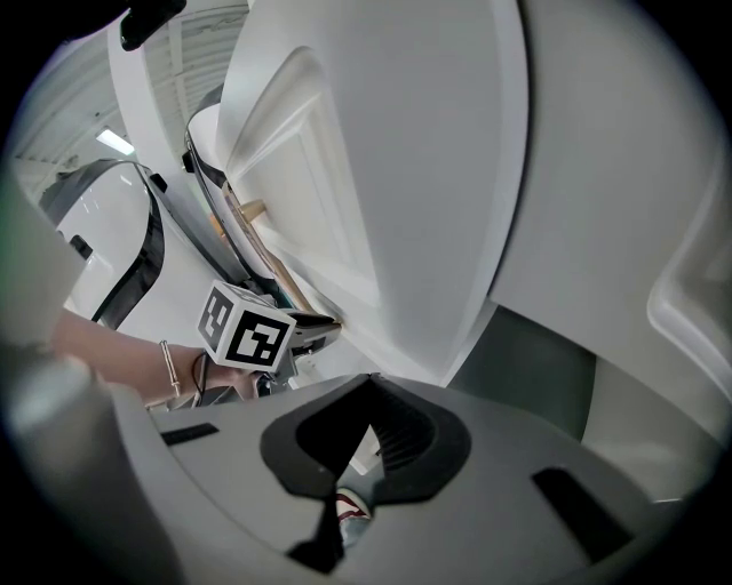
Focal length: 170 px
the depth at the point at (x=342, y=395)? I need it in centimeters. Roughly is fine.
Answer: about 8 cm
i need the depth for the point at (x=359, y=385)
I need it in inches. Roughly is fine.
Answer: about 4 in
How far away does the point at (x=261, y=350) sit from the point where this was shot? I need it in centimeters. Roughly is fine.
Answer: about 15 cm
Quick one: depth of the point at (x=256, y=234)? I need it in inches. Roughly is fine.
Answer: about 12 in
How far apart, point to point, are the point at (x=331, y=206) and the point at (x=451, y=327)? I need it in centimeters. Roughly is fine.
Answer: about 8 cm
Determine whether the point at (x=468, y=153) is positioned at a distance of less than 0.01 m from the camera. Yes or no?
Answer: no
